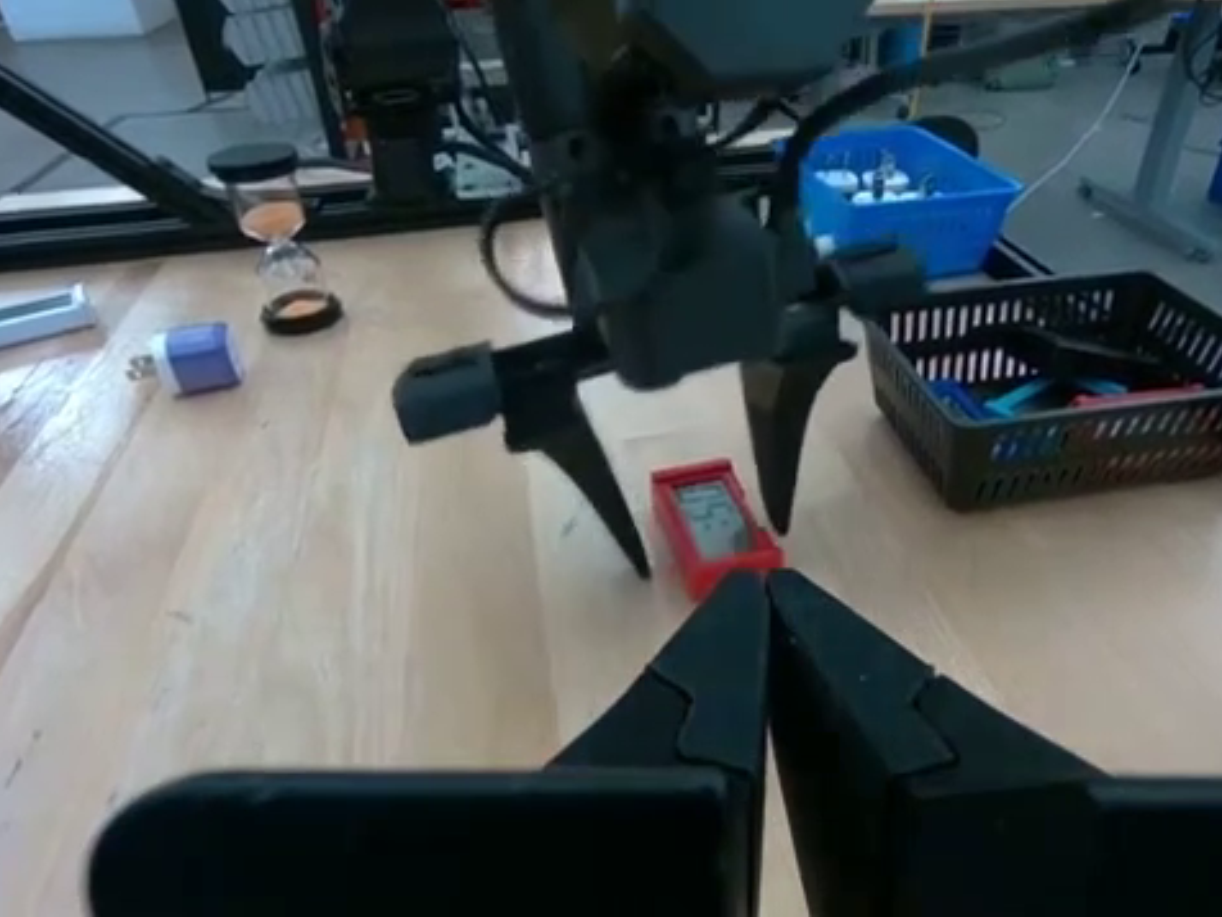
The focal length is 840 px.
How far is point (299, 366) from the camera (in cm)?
45.8
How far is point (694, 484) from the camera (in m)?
0.347
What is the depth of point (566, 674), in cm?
28.0
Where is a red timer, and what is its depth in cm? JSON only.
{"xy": [717, 535], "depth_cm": 32.4}
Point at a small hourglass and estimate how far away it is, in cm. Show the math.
Location: (255, 168)
Opposite edges: (248, 145), (302, 333)
Size in the image = sqrt((302 - 248)^2 + (333 - 145)^2) = 196 px
True size: about 10.4 cm
Depth = focal length * true size / size in the image = 840 * 10.4 / 196 = 44.6 cm
